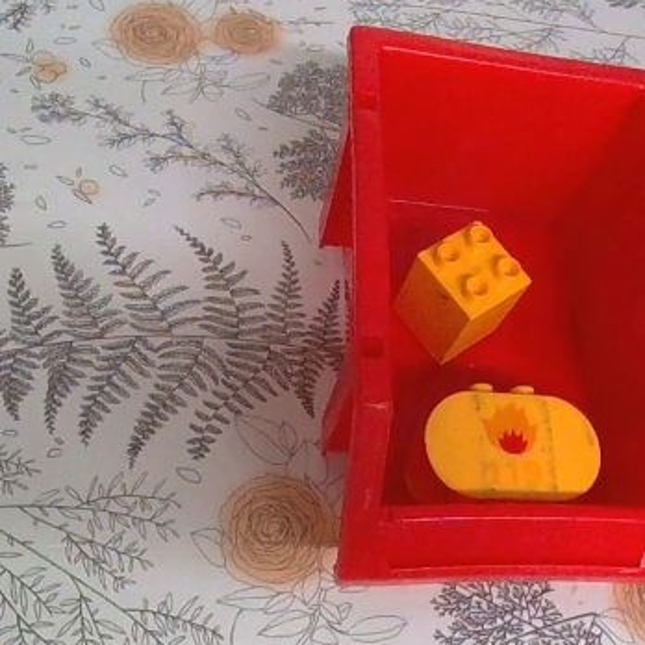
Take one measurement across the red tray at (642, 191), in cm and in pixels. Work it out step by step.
True size ≈ 18.2 cm
Edges: (635, 71), (635, 577)
Size in pixels = 577 − 71 = 506 px
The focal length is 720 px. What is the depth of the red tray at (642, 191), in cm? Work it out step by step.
Distance = focal length × true size / size in pixels = 720 × 18.2 / 506 = 25.9 cm
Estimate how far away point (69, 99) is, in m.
0.309
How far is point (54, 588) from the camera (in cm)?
23.4
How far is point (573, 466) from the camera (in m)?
0.247
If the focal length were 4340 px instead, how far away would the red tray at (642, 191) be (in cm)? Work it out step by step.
Distance = focal length × true size / size in pixels = 4340 × 18.2 / 506 = 156.1 cm
